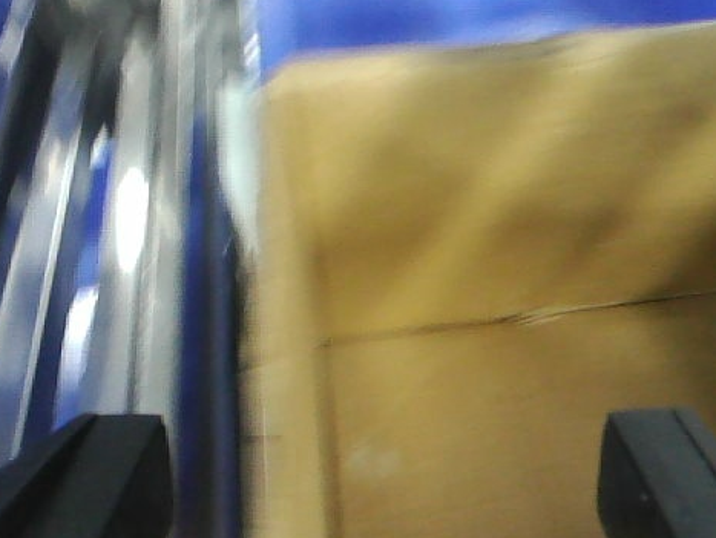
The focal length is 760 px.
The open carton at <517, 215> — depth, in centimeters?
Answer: The camera is 39.4 cm from the open carton at <517, 215>.
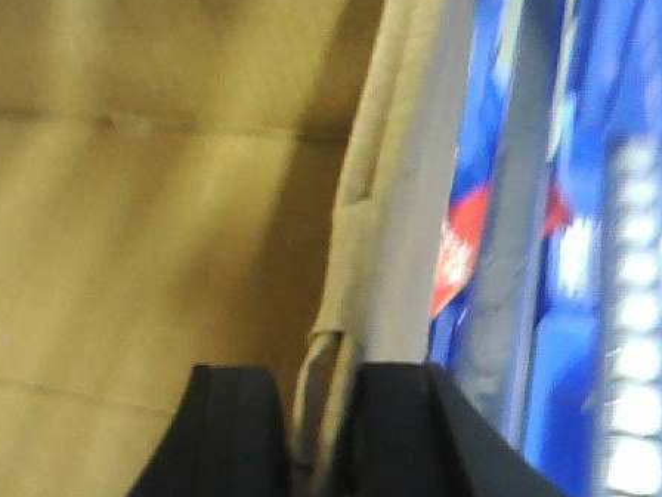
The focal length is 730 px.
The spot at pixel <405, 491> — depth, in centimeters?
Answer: The camera is 8.7 cm from the spot at pixel <405, 491>.
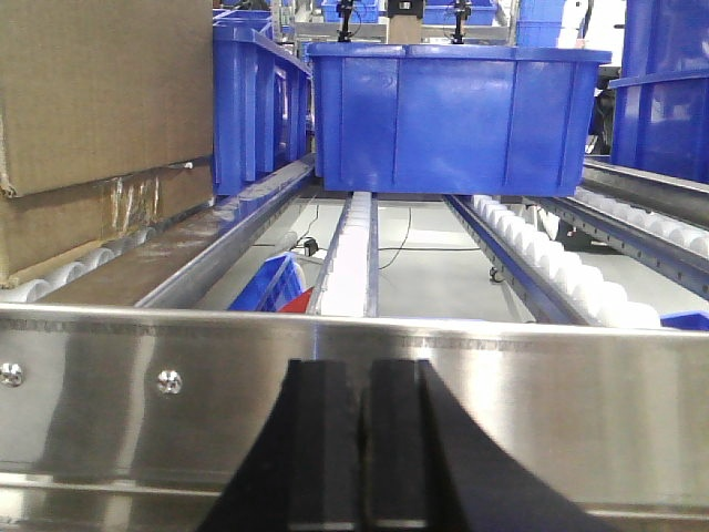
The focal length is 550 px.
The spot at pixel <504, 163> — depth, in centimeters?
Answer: The camera is 67.4 cm from the spot at pixel <504, 163>.
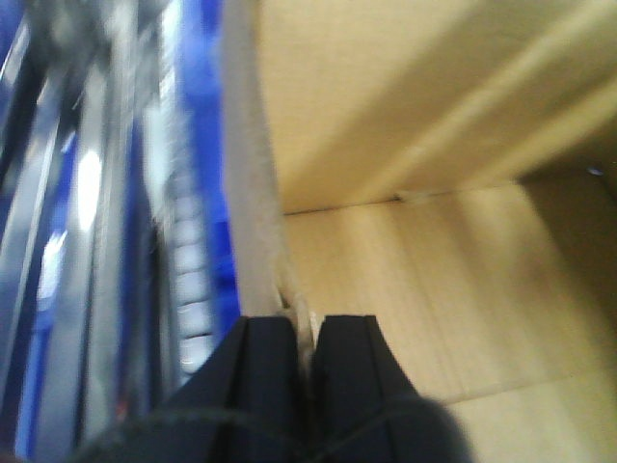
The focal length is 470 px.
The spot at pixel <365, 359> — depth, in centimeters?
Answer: The camera is 8.8 cm from the spot at pixel <365, 359>.
